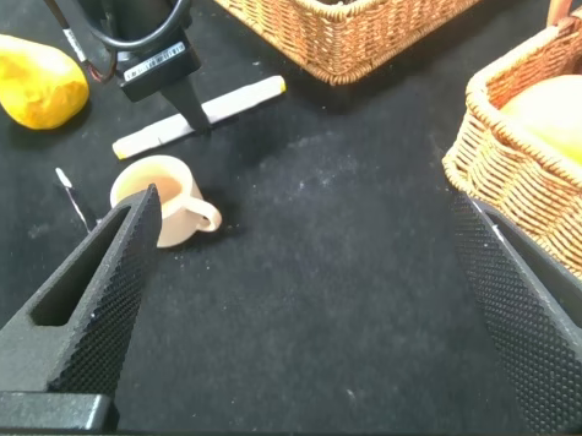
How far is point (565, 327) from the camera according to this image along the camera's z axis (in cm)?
7.2

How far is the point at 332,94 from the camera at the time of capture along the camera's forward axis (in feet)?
1.120

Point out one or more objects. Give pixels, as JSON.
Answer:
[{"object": "cup", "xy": [166, 196]}]

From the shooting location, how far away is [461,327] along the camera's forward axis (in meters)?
0.229

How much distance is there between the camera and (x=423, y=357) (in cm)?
22.2

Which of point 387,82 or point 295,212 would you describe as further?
point 387,82

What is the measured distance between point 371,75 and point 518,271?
0.978ft

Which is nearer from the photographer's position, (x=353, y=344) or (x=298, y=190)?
(x=353, y=344)

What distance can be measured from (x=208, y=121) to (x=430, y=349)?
235 millimetres

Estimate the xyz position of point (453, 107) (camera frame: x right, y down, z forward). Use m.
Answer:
(0.128, -0.087, 0.319)

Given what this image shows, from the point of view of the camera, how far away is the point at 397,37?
1.137 ft

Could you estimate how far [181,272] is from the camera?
0.266m

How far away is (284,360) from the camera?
0.229 m

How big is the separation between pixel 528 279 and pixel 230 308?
194mm

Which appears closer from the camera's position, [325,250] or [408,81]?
[325,250]

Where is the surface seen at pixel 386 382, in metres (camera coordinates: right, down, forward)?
(0.052, 0.090, 0.217)

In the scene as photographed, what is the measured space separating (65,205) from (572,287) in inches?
12.90

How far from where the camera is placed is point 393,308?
0.784 ft
